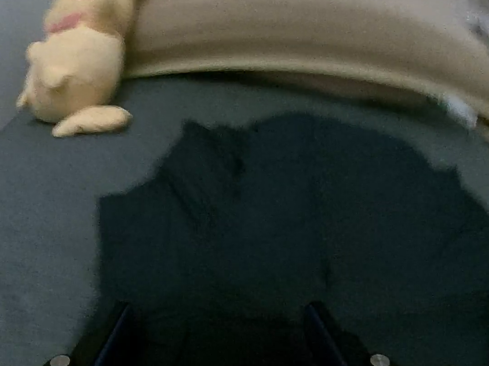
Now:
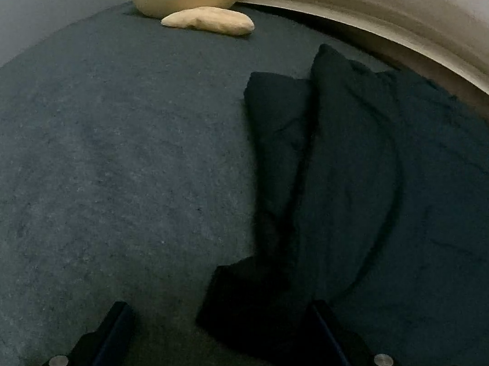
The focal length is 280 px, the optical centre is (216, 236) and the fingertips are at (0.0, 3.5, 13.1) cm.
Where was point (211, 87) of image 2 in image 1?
[83, 207]
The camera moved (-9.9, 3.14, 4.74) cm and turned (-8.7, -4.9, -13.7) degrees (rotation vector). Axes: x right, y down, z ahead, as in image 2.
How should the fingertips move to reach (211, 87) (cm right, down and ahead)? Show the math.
In image 1: (83, 207)
Lens distortion: too large to triangulate
Depth by eye ≈ 22.3 cm
Right of the camera ≈ -0.4 cm
Down from the camera ≈ -13.2 cm
From the fingertips = (right, down, depth) − fingertips = (-0.4, -13.2, 22.3) − (0.0, 3.5, 13.1) = (-0.4, -16.7, 9.2) cm
Between the fingers? no
